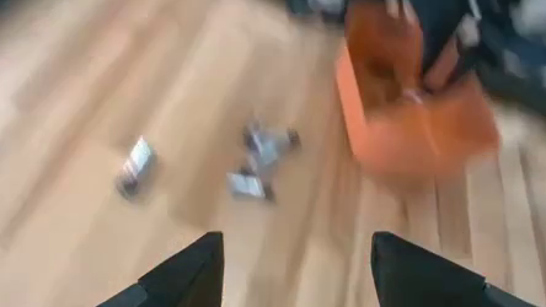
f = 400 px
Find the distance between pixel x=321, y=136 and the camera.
44.9 centimetres.

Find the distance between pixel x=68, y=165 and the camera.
33.3 centimetres.

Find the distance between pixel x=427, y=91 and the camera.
42.5 centimetres.

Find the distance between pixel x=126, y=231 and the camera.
31.5 centimetres.

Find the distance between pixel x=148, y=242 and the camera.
31.5 centimetres.

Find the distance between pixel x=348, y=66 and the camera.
46.3 centimetres.

